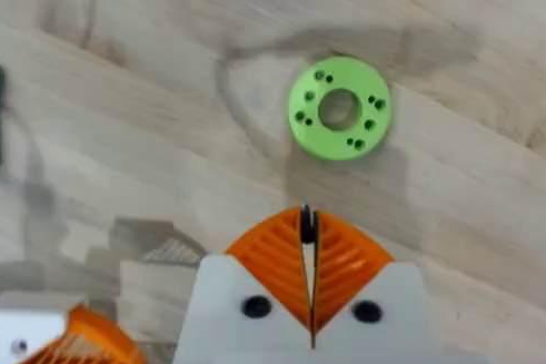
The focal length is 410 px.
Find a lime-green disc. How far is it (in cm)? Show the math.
Pixel: (340, 72)
Opposite edges: (288, 108), (390, 108)
Size in pixels = 390 − 288 = 102 px
Physical size ≈ 8.7 cm
Depth = focal length × physical size ÷ size in pixels = 410 × 8.7 ÷ 102 = 35.0 cm
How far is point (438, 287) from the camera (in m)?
0.419
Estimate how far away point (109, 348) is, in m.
0.248
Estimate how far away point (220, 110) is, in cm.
36.4
